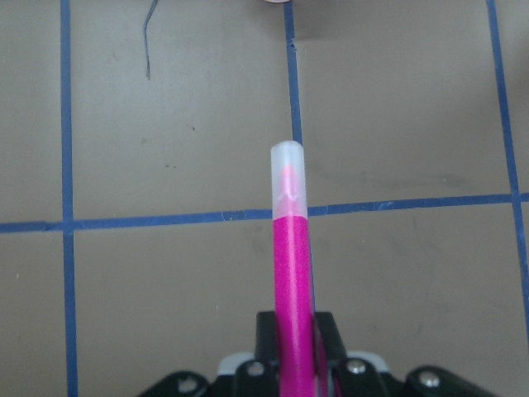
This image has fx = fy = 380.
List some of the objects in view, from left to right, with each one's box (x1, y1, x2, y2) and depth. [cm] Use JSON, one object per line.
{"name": "blue thread", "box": [60, 0, 78, 397], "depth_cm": 40.3}
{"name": "blue thread", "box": [284, 2, 303, 145], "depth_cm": 41.6}

